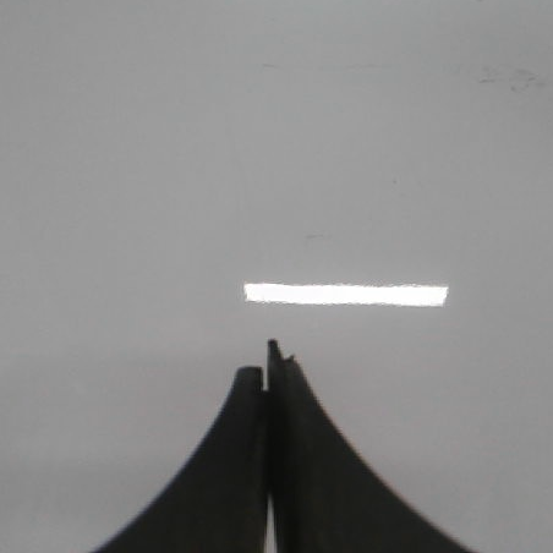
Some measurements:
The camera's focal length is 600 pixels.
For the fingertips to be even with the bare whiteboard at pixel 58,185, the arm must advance 0.24 m.
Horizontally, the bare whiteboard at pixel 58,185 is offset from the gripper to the left.
